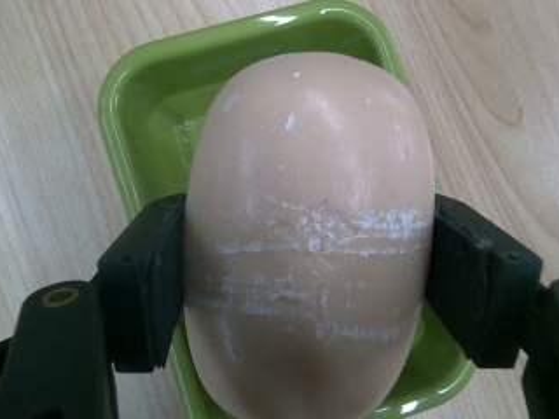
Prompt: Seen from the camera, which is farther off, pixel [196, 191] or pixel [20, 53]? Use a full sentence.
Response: Out of pixel [196, 191] and pixel [20, 53], the one further from the camera is pixel [20, 53].

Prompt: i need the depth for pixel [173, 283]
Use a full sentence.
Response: Seen from the camera, pixel [173, 283] lies at a depth of 82 millimetres.

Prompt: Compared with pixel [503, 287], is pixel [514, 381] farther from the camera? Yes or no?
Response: yes

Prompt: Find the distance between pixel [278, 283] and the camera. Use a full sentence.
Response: The distance from the camera to pixel [278, 283] comes out to 78 millimetres.

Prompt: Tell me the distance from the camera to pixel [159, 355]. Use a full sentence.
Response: The z-distance from the camera to pixel [159, 355] is 72 millimetres.

